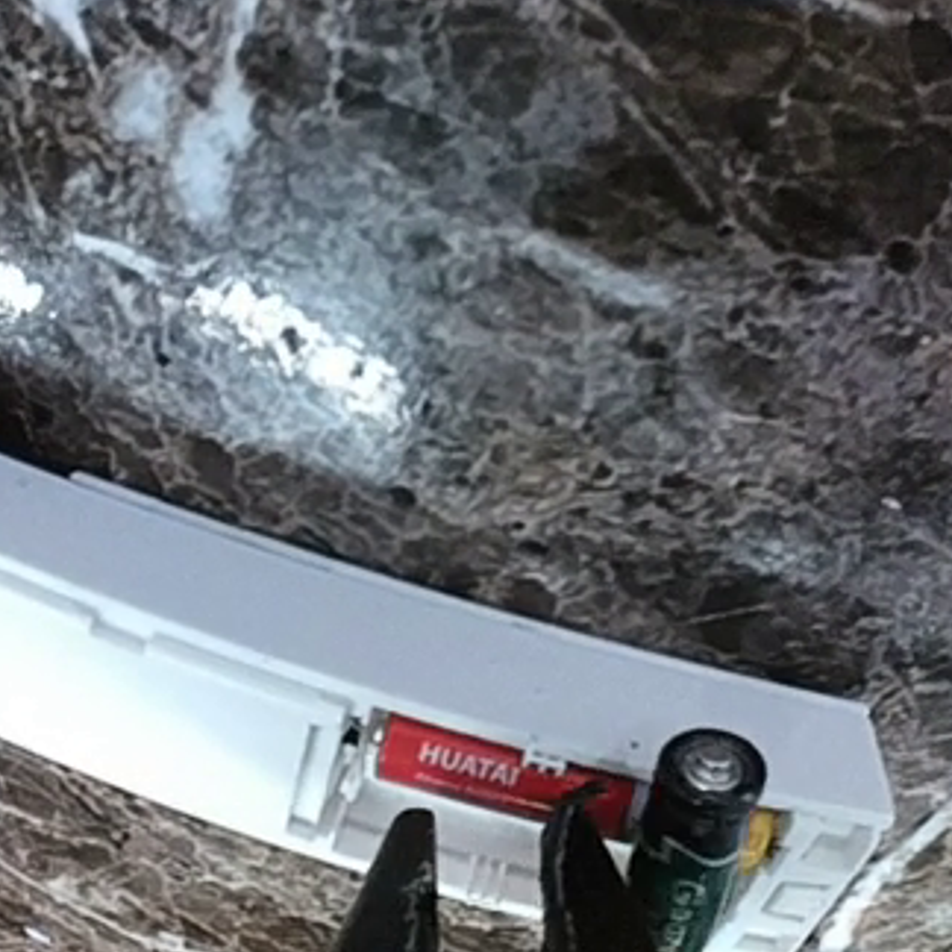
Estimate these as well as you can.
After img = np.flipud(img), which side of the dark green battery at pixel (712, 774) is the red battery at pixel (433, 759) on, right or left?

Left.

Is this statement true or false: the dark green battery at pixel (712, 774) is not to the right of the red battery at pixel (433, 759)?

False.

